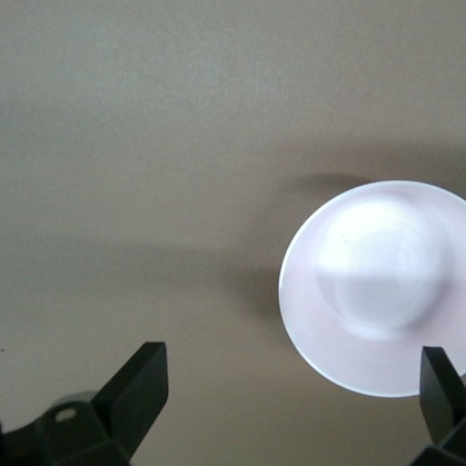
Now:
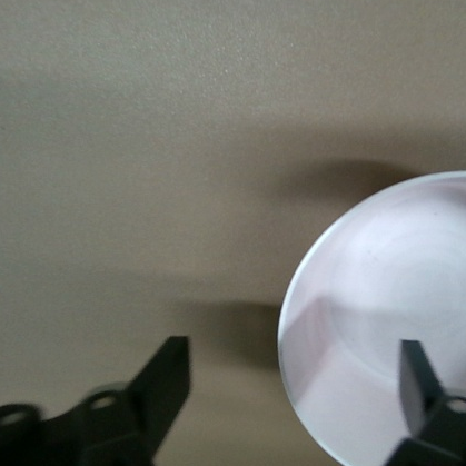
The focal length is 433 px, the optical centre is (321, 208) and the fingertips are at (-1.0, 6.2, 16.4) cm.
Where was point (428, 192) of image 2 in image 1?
[381, 194]
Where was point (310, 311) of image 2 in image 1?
[300, 276]
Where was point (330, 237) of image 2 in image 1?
[312, 224]
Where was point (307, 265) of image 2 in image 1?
[296, 241]
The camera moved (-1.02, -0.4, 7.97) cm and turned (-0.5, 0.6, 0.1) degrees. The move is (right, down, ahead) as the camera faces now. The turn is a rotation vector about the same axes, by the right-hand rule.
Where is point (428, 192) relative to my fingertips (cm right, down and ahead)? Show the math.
Match in image 1: (381, 194)
Lens distortion: small
With the camera's turn undone = (381, 194) rotated by (0.5, -0.6, -0.1) degrees = (376, 190)
Parallax in x = 376 - 428 = -52 px
Pixels from centre = 376 - 321 = 55 px
Depth = (focal length * move right - pixels from centre * move ahead) / parallax = (433 * (-1.02) - 55 * 7.97) / (-52) = (-441.66 - 438.35) / (-52) = -880.01 / (-52) = 16.9 cm
Right of the camera = (x - centre x) * depth / focal length = (428 - 321) * 16.9 / 433 = 4.2 cm
Down from the camera = (y - centre y) * depth / focal length = (192 - 208) * 16.9 / 433 = -0.6 cm
Offset = (right, down, depth) - fingertips = (4.2, -0.6, 16.9) - (-1.0, 6.2, 16.4) = (5.2, -6.8, 0.5) cm
Would the fingertips close on that exact spot? no
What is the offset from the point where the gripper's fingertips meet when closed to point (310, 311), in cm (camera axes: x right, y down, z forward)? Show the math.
Match in image 1: (300, 276)
Lens distortion: small
With the camera's turn undone = (300, 276) rotated by (0.5, -0.6, -0.1) degrees = (296, 272)
Parallax in y = 272 - 311 = -39 px
Pixels from centre = 272 - 208 = 64 px
Depth = (focal length * move down - pixels from centre * move ahead) / parallax = (433 * (-0.4) - 64 * 7.97) / (-39) = (-173.2 - 510.08) / (-39) = -683.28 / (-39) = 17.5 cm
Right of the camera = (x - centre x) * depth / focal length = (310 - 321) * 17.5 / 433 = -0.4 cm
Down from the camera = (y - centre y) * depth / focal length = (311 - 208) * 17.5 / 433 = 4.2 cm
Offset = (right, down, depth) - fingertips = (-0.4, 4.2, 17.5) - (-1.0, 6.2, 16.4) = (0.6, -2.0, 1.1) cm
Would the fingertips close on that exact spot? no
